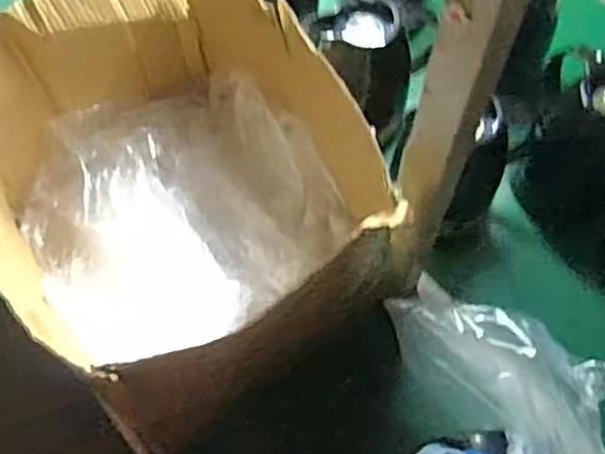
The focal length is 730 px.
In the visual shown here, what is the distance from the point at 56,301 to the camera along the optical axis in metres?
0.815

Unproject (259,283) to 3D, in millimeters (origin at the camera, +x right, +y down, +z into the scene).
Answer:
(-47, 61, 791)

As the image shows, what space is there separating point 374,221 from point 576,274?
390 mm

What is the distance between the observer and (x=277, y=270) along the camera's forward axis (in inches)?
30.97

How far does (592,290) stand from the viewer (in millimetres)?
857

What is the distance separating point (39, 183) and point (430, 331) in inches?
18.80

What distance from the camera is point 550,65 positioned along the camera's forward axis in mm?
848

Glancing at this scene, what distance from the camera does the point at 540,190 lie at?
85.7 cm

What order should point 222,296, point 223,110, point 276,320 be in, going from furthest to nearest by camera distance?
point 223,110 → point 222,296 → point 276,320

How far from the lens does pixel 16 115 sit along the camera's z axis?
0.774 m

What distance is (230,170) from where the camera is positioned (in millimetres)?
873

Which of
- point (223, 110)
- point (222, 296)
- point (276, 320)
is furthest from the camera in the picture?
point (223, 110)

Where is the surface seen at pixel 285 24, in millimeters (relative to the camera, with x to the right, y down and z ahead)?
(-16, -188, 670)

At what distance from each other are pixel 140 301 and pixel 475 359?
36.9cm

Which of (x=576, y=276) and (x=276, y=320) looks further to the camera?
(x=576, y=276)

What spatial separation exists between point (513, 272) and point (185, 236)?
406 millimetres

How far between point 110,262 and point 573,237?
1.756 ft

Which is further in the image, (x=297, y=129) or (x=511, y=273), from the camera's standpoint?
(x=511, y=273)

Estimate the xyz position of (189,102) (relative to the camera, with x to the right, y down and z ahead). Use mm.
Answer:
(-138, -153, 887)

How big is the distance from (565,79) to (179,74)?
453 millimetres

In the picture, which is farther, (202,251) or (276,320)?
(202,251)

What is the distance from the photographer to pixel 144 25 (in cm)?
77.1

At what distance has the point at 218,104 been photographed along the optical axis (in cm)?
87.9
